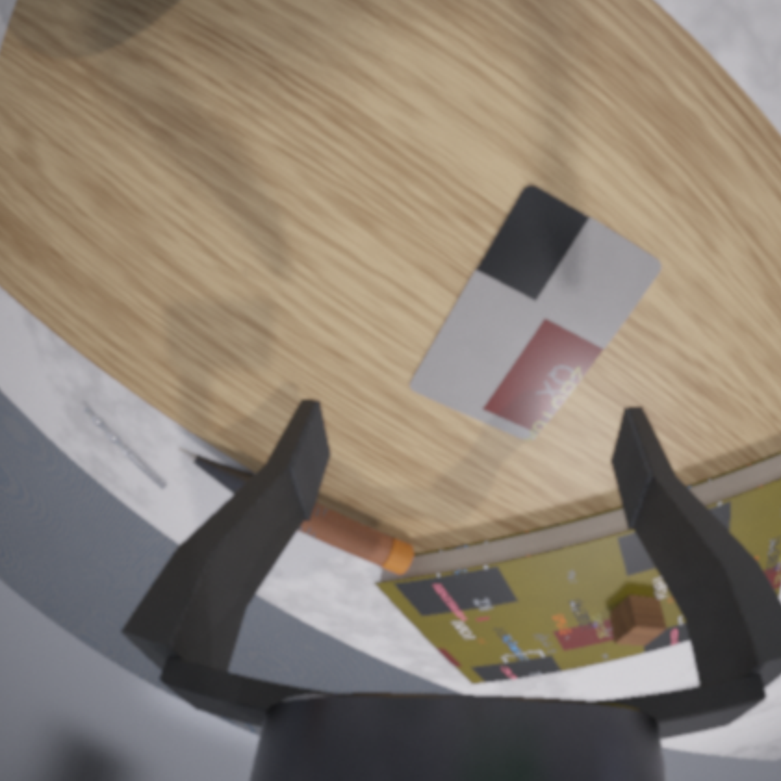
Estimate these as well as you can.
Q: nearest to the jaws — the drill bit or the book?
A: book
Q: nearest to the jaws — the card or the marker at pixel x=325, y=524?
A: card
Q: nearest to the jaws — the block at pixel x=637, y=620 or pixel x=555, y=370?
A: pixel x=555, y=370
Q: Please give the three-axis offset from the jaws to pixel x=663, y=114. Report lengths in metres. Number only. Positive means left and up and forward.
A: (-0.057, +0.084, +0.046)
